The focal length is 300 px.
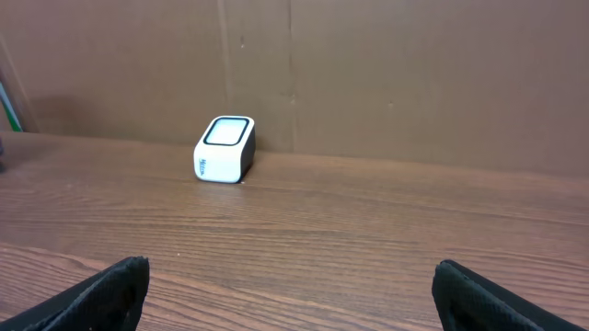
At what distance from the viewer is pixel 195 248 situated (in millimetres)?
381

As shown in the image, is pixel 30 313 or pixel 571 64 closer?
pixel 30 313

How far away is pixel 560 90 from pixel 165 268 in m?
0.658

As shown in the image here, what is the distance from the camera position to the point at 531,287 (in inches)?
12.34

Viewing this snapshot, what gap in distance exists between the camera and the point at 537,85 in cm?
49.4

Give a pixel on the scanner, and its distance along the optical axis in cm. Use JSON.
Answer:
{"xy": [225, 149], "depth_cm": 52.3}

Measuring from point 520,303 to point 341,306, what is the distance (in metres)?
0.259

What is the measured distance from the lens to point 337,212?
0.446m

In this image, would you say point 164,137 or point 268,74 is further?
point 164,137

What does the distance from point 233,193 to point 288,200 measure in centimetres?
9.7

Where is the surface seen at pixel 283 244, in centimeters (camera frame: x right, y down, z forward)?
(-1.0, 10.3, 38.6)

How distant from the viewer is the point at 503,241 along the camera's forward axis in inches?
14.98

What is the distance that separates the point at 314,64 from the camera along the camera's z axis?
1.880 feet

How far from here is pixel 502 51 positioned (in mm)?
487

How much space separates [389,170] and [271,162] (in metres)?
0.234

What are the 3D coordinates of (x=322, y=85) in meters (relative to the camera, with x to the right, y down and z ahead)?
(0.060, -0.154, 0.586)

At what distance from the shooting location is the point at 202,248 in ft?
1.248

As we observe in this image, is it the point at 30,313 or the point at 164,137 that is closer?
the point at 30,313
